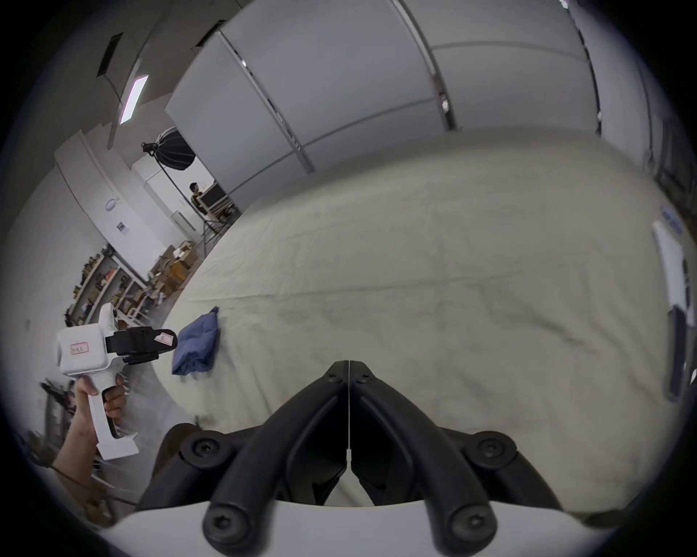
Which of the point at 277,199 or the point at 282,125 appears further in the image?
the point at 282,125

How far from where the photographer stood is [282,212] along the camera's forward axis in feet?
2.474

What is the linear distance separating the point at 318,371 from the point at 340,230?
0.322 m

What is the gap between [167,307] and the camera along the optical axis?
8.512ft

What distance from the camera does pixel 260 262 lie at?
0.562 meters

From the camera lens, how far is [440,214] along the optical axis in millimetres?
364

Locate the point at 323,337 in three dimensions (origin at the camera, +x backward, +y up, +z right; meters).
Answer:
(-0.315, -0.091, -0.039)

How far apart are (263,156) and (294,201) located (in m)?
0.951

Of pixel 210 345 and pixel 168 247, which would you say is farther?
pixel 168 247

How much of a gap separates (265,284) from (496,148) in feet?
2.545

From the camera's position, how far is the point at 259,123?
1.112 metres

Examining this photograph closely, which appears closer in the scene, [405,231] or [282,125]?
[405,231]

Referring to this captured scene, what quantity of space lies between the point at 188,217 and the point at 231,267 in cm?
540.0

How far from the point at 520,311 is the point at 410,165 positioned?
53.9 cm

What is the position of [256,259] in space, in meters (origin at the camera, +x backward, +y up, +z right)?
(-0.587, 0.059, -0.279)

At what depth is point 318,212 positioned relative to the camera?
23.63 inches

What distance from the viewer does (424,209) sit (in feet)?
1.290

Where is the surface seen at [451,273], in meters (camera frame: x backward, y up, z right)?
(-0.280, 0.008, 0.152)

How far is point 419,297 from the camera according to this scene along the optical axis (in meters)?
0.284

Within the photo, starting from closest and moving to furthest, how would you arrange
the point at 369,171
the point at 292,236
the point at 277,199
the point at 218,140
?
the point at 292,236 → the point at 369,171 → the point at 277,199 → the point at 218,140

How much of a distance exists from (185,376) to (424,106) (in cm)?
159.1

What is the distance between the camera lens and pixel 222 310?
0.500 meters

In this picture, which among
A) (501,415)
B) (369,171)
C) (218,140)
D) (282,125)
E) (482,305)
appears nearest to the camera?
(501,415)
